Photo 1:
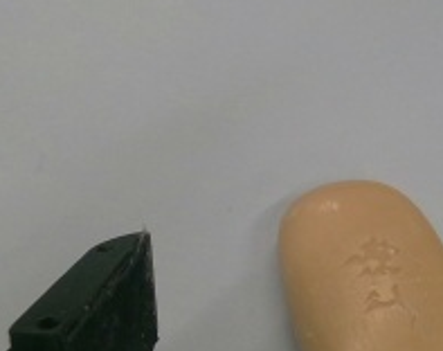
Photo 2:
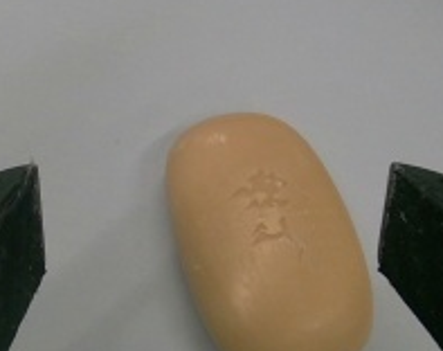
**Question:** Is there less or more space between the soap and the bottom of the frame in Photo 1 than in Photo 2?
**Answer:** less

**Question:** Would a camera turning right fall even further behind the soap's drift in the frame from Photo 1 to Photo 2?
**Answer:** yes

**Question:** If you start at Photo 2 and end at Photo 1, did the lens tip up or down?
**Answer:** up

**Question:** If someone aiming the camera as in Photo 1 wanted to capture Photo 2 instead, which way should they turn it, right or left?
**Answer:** right

